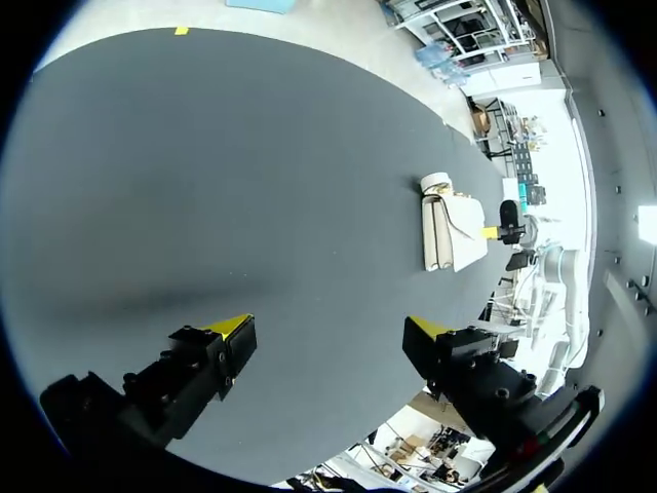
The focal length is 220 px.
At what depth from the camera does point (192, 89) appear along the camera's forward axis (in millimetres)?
141

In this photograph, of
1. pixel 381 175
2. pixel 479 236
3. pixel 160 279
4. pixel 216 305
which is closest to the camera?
pixel 160 279

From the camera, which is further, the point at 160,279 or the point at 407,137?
the point at 407,137

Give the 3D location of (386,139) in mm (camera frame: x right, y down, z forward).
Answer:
(92, -166, 304)

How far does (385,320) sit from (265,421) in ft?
0.758

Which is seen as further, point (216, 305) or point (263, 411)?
point (263, 411)

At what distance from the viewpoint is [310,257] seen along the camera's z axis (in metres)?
0.233

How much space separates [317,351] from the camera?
0.798ft

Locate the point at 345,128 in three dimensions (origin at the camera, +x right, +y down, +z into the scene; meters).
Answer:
(0.023, -0.151, 0.255)

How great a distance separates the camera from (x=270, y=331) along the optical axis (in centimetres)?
20.8

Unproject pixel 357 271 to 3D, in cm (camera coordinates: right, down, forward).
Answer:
(3.8, 3.4, 27.5)

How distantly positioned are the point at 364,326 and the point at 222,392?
249 millimetres

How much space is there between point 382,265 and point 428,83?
3.251 meters

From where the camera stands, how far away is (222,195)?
0.175 metres

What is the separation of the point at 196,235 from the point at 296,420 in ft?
0.882

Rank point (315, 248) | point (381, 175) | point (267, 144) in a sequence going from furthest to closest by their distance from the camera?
point (381, 175) > point (315, 248) > point (267, 144)

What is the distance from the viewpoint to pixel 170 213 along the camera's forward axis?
0.486 feet

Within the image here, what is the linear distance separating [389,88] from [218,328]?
43.1 centimetres

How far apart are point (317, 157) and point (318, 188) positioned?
3.7 cm

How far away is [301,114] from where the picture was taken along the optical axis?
0.709 feet

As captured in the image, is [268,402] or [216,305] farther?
[268,402]

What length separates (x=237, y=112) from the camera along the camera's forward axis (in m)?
0.174

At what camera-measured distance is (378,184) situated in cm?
29.3
